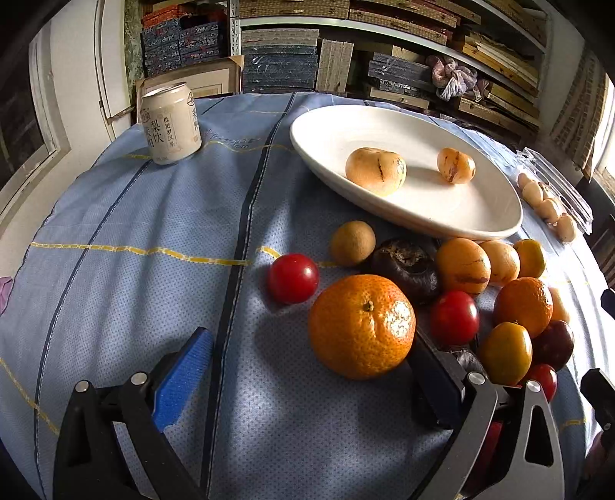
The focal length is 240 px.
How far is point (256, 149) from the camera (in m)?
0.242
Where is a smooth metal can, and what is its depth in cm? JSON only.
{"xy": [171, 123], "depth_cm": 18.4}
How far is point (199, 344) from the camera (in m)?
0.095
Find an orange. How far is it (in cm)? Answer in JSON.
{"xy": [361, 327], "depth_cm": 8.7}
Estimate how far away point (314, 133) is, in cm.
22.4
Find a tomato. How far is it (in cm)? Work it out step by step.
Location: (293, 278)
Opposite edges: (266, 281), (319, 276)
Apparent size = sqrt((319 - 266)**2 + (281 - 276)**2) = 53 px
Physical size ~ 2.7 cm
Depth = focal length * physical size / apparent size = 240 * 2.7 / 53 = 12.2 cm
